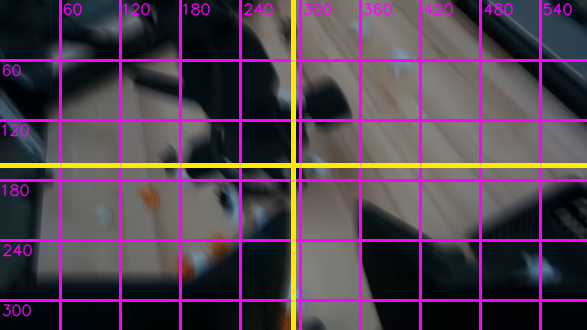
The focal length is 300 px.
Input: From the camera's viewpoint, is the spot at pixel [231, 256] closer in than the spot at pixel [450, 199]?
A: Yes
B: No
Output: A: Yes
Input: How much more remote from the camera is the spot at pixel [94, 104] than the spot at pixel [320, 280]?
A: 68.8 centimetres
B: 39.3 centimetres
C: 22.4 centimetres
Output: C: 22.4 centimetres
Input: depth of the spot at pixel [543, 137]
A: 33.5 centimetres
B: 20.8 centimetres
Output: A: 33.5 centimetres
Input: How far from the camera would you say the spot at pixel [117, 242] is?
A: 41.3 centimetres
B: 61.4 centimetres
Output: A: 41.3 centimetres
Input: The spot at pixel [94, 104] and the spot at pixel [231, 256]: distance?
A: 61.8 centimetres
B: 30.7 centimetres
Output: A: 61.8 centimetres
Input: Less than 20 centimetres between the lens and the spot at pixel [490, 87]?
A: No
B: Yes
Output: A: No
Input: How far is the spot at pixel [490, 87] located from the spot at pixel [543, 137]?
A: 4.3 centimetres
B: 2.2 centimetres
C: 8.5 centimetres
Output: C: 8.5 centimetres
